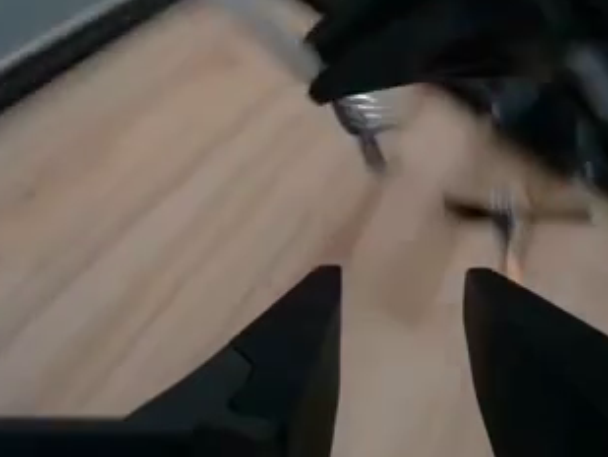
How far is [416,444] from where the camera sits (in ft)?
1.383

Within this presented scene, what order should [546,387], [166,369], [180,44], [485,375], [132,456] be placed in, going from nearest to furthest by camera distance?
1. [132,456]
2. [546,387]
3. [485,375]
4. [166,369]
5. [180,44]

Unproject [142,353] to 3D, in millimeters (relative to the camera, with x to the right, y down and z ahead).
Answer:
(-98, 76, 406)

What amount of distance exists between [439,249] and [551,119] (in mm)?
202

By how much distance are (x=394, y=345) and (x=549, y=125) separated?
0.299 metres

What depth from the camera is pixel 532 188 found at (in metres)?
0.596

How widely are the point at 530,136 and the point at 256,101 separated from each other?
0.905ft

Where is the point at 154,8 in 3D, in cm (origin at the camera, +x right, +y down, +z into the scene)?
(-13.5, -20.1, 58.2)

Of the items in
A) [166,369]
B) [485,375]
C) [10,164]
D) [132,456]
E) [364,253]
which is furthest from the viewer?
[364,253]

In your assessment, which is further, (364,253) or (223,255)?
(364,253)

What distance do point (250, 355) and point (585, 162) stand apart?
2.009 ft

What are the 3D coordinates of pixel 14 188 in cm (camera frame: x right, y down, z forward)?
(-19.5, -2.8, 44.6)

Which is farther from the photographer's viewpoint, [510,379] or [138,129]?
[138,129]

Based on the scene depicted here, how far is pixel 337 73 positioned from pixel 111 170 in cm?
30.5

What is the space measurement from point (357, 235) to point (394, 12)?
0.305 metres

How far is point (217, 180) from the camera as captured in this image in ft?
1.630

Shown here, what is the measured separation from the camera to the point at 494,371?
8.9 cm

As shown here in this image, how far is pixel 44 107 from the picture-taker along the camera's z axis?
489 millimetres

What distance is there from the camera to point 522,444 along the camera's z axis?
3.19 inches

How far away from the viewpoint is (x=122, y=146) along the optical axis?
49.0cm

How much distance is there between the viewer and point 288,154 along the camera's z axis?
53.2 cm

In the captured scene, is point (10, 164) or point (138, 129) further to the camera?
point (138, 129)

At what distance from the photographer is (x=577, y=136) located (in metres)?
0.605
